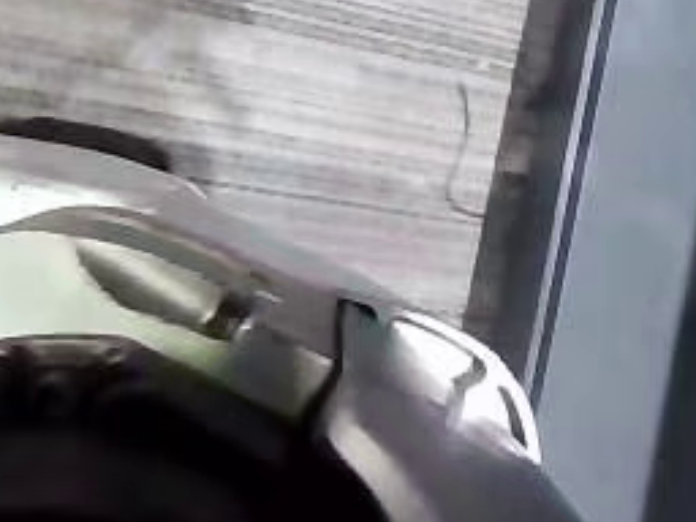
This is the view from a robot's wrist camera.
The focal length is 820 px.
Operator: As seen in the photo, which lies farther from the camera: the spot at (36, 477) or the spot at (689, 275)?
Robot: spot at (689, 275)
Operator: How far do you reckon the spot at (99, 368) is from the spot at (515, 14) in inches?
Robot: 20.4
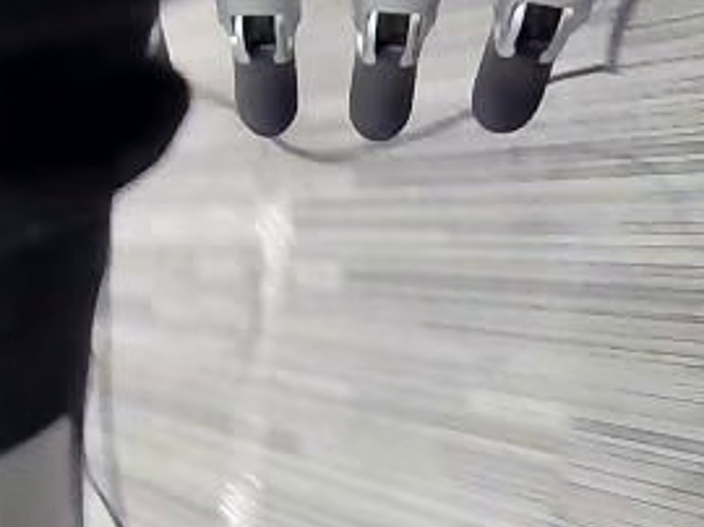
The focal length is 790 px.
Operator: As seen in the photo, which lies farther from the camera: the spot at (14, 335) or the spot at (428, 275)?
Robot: spot at (428, 275)
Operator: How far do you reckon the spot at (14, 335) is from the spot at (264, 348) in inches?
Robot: 33.2
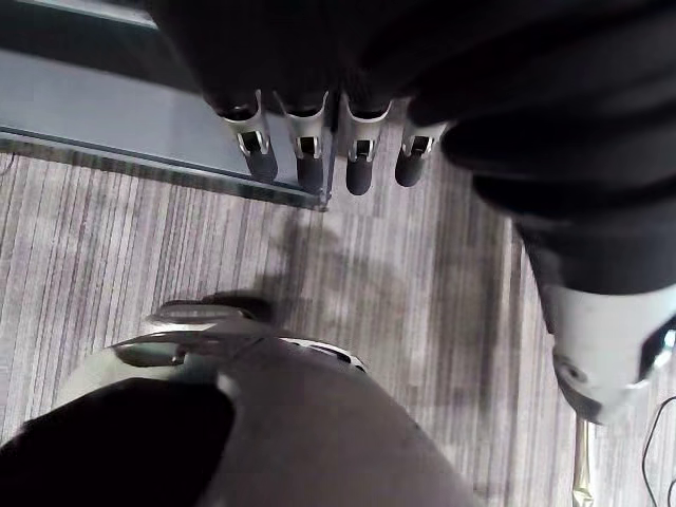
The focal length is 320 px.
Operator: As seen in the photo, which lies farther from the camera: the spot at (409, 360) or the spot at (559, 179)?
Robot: spot at (409, 360)
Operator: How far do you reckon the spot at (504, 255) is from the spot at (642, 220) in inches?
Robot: 30.5
